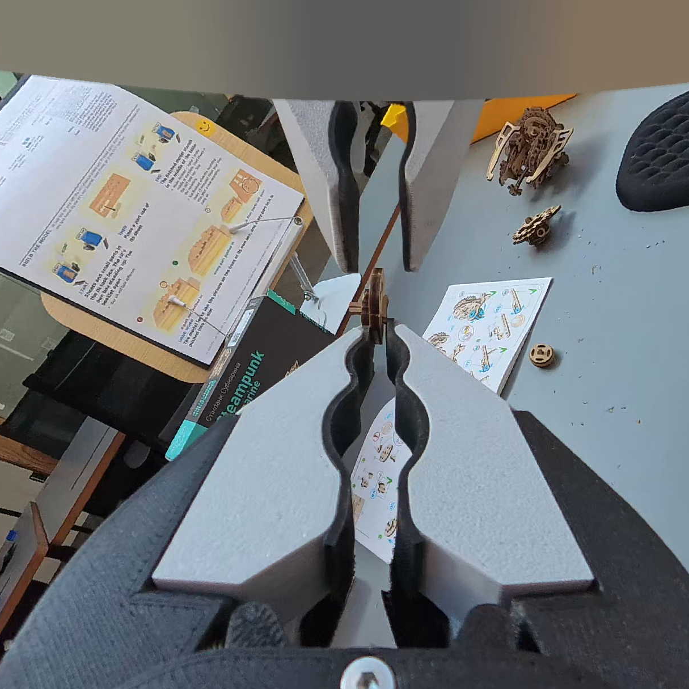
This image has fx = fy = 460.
Less than 30 centimeters from the camera: is that where the part-built wooden model @ (528, 153) is? Return JSON.
Answer: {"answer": false}
Please tell me the depth of the picture booklet @ (486, 330) as seen from the camera. Report lengths in cm. Return JSON.
Answer: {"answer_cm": 45.6}
Along the viewing direction, how far away is the point at (660, 392) (cm)? Return JSON.
Answer: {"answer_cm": 29.6}
Tell me how far into the scene the wooden wheel @ (542, 355) sits, measured from the camera. Report lengths in cm. Return JSON.
Answer: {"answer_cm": 37.6}
